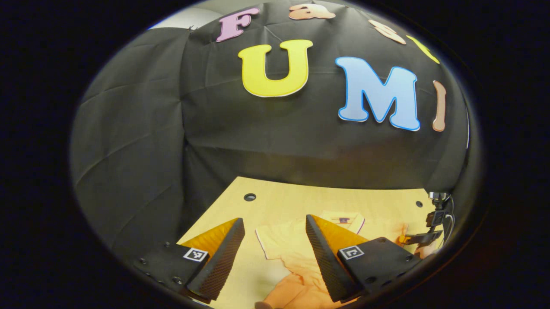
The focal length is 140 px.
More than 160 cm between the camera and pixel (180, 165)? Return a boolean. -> False
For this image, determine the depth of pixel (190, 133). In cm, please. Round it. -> 82
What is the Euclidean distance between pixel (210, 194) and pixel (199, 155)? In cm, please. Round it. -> 37
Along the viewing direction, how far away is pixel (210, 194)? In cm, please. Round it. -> 96
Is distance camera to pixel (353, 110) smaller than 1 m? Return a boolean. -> True
